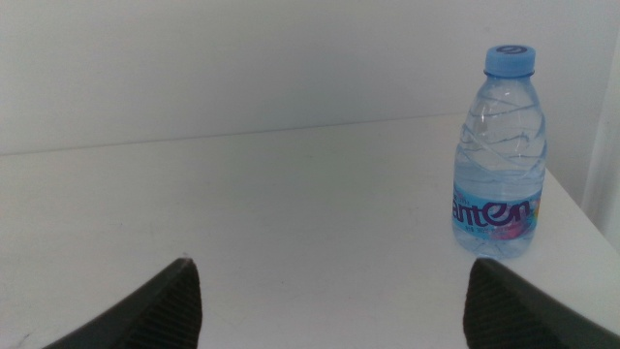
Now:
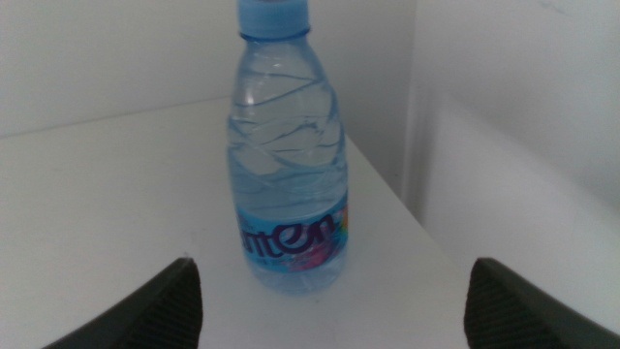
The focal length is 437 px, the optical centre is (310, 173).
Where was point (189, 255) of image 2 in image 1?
[407, 223]
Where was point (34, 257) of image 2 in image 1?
[304, 209]
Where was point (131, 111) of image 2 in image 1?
[352, 122]
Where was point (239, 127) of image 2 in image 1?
[472, 131]
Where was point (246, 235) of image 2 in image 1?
[461, 208]
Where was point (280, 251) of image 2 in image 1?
[486, 222]
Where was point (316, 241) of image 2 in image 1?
[514, 219]
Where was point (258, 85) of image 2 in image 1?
[492, 105]
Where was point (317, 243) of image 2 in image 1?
[514, 221]
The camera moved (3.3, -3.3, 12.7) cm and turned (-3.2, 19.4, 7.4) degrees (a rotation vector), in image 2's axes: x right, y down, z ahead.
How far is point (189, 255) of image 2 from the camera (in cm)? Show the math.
Match in image 1: (407, 223)
Lens distortion: small
Corrected for the turn = (407, 223) rotated by (3.2, -19.4, -7.4) degrees = (261, 194)
Shift in x = 261 - 189 = 72 px
Pixels from centre = 261 - 310 = -49 px
Depth = (focal length · move right - pixels from centre · move ahead) / shift = (437 · 3.3 - (-49) · 12.7) / 72 = (1442.1 - (-622.3)) / 72 = 2064.4 / 72 = 28.7 cm
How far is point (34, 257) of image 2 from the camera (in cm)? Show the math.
Match in image 1: (304, 209)
Lens distortion: small
Corrected for the turn = (304, 209) rotated by (3.2, -19.4, -7.4) degrees = (154, 196)
Shift in x = 154 - 34 = 120 px
Pixels from centre = 154 - 310 = -156 px
Depth = (focal length · move right - pixels from centre · move ahead) / shift = (437 · 3.3 - (-156) · 12.7) / 120 = (1442.1 - (-1981.2)) / 120 = 3423.3 / 120 = 28.5 cm
